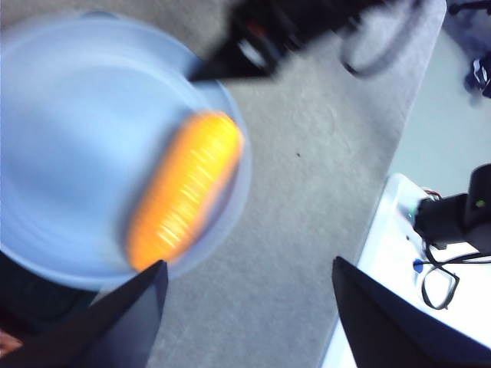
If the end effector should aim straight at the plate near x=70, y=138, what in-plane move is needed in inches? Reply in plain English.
The in-plane displacement between the gripper axis and the plate near x=70, y=138 amounts to 5.8 in to the left and 0.3 in up.
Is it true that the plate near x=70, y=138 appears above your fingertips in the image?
Yes.
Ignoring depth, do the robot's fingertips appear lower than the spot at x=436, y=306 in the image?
No.
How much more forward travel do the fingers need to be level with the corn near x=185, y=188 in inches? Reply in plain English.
Along the gripper's pointing direction, the corn near x=185, y=188 lies ahead of the fingertips by 6.8 in.
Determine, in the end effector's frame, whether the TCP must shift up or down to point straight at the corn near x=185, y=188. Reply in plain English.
In gripper coordinates, the vertical direction toward the corn near x=185, y=188 is down.
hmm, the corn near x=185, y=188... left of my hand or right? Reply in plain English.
Horizontally, the corn near x=185, y=188 is offset from the gripper to the left.
